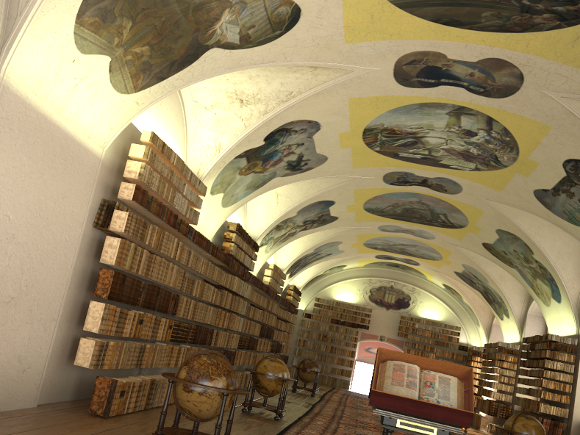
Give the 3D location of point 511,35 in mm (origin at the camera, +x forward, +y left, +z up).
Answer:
(11027, -3668, 3024)

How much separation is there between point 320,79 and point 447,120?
357 cm

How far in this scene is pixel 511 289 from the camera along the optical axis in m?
28.5

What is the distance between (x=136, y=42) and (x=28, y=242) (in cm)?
327

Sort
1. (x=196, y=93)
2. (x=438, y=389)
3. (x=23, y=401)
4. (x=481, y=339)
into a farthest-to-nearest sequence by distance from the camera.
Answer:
(x=481, y=339) → (x=196, y=93) → (x=23, y=401) → (x=438, y=389)

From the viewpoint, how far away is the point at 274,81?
1347cm

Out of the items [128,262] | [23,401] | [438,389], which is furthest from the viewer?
[128,262]

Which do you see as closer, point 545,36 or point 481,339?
point 545,36

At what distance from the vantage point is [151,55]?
9.91m

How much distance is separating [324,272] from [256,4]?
2946 cm

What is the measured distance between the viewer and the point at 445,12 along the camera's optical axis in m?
10.7

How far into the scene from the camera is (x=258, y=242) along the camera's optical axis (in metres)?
23.1

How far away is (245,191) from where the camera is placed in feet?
58.8

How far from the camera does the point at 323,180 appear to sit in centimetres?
2088

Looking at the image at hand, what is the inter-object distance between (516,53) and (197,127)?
686 cm

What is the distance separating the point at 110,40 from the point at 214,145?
600 cm

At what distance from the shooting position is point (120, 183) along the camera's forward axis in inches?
460

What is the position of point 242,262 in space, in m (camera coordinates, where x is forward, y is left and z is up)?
(20.26, 1.47, -1.41)

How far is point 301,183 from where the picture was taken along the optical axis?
69.4 feet

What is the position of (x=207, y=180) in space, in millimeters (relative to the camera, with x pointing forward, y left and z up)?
(15382, 1956, 881)

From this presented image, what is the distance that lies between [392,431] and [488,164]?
10.5 m

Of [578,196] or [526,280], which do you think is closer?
[578,196]

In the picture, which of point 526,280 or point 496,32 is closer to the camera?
point 496,32
